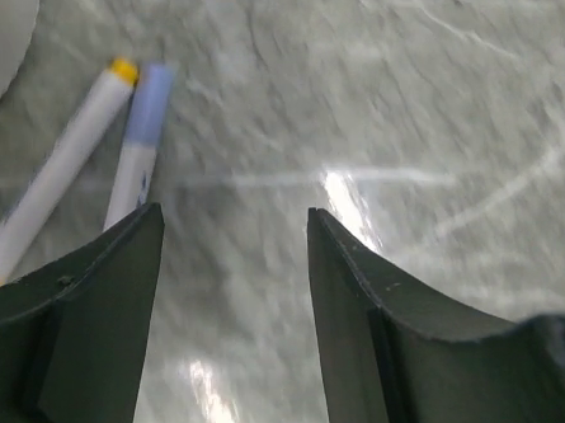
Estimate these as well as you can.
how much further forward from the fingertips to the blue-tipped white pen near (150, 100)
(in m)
Roughly 0.053 m ahead of the tips.
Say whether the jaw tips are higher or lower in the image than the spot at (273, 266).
The jaw tips are higher in the image.
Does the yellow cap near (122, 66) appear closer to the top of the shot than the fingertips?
Yes.
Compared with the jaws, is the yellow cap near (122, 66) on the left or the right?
Should be left.
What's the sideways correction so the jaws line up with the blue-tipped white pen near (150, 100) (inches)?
1.3 in to the left, approximately.
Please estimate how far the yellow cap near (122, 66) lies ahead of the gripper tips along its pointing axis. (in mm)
Around 63 mm forward.
